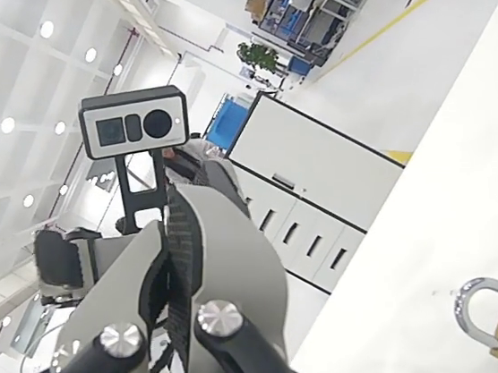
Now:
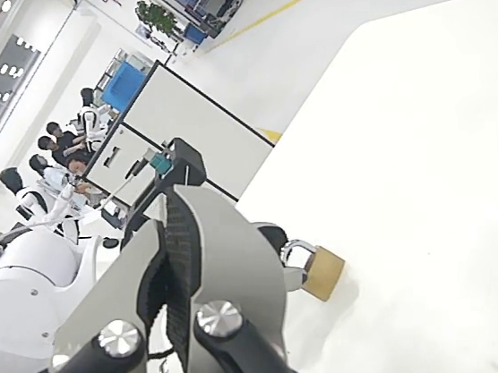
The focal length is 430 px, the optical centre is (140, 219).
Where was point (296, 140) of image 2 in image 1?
[451, 139]
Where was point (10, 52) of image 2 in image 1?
hidden
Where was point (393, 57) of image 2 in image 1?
out of view
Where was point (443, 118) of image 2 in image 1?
out of view
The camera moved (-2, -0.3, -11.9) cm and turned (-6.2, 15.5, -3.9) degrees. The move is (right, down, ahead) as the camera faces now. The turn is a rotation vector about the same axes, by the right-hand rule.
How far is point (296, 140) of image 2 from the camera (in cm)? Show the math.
Match in image 1: (451, 139)
Lens distortion: too large to triangulate
Depth by eye ≈ 64.6 cm
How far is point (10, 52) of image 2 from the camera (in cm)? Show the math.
Match in image 1: hidden, so can't triangulate
Depth by eye ≈ 610.2 cm
